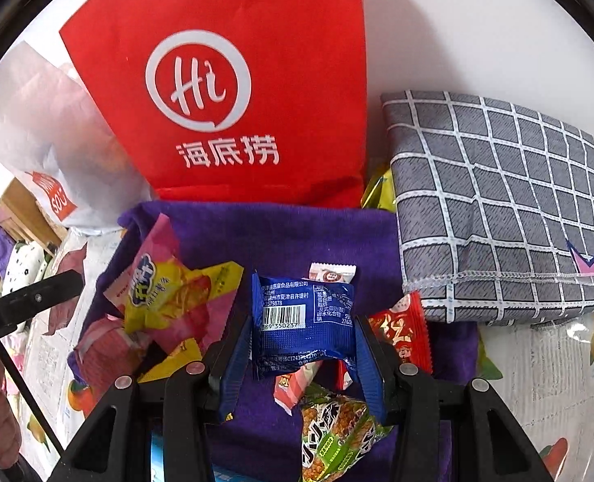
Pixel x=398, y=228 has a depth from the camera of 7.1 inches.
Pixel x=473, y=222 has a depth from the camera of 6.1 inches.
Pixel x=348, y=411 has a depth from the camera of 3.9 inches.
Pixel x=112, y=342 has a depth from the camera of 6.0 inches.
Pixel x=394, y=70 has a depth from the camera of 8.1 inches.
